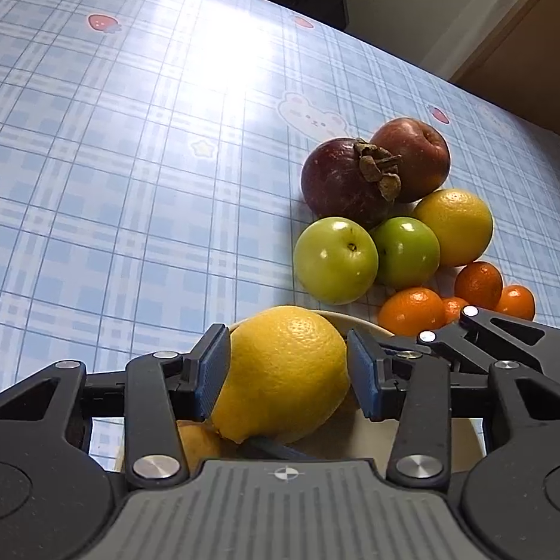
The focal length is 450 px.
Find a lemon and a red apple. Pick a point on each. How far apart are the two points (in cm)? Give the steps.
Lemon: pixel (291, 393), depth ≈ 14.5 cm
Red apple: pixel (414, 160), depth ≈ 29.4 cm
Difference across the image ≈ 13.4 cm
Depth difference = 29.4 - 14.5 = 14.9 cm
Straight-line distance = √(difference across the image² + depth difference²) = √(13.4² + 14.9²) = 20.0 cm
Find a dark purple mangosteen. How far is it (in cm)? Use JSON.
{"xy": [345, 184], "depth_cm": 25.5}
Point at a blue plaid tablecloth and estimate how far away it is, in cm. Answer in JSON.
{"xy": [58, 124], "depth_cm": 23.9}
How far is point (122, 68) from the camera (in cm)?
28.7
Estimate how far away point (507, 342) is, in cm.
17.2
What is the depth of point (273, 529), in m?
0.049
